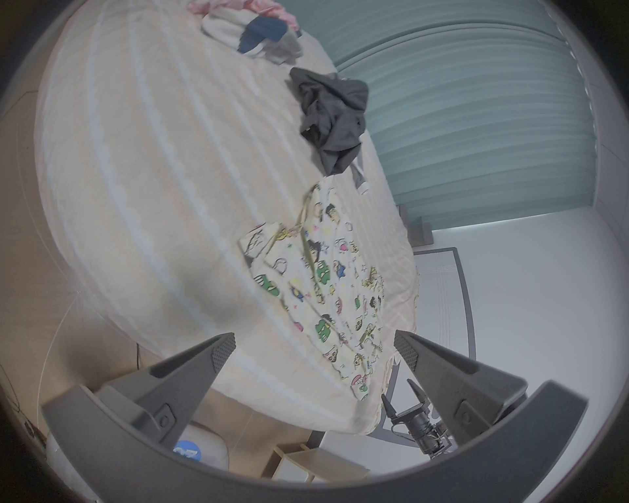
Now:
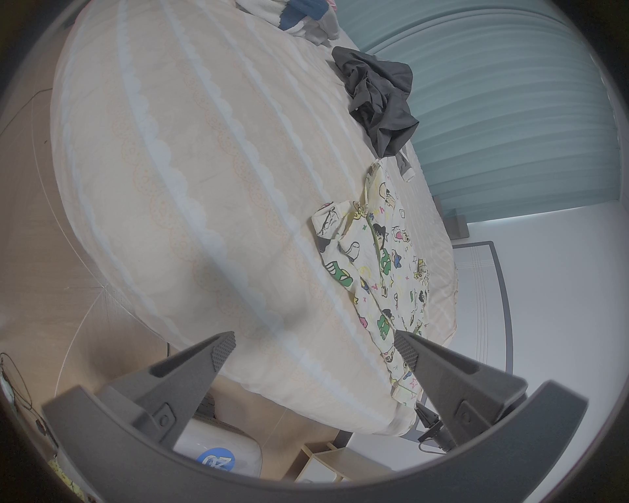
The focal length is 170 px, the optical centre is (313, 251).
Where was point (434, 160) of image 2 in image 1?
[401, 170]
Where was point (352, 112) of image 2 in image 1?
[303, 132]
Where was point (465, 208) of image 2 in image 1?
[431, 215]
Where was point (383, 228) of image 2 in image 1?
[318, 243]
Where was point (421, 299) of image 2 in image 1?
[372, 304]
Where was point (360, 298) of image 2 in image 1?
[290, 306]
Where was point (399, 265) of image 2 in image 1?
[343, 275]
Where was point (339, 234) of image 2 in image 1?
[263, 253]
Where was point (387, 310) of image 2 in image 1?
[327, 316]
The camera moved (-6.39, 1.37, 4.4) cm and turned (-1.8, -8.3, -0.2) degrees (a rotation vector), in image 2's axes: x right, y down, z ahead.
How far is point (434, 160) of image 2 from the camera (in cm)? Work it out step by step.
Same point in image 1: (401, 170)
Lens distortion: too large to triangulate
Estimated depth ≈ 115.2 cm
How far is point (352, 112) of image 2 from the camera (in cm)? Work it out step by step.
Same point in image 1: (303, 132)
Lens distortion: too large to triangulate
Estimated depth ≈ 32.3 cm
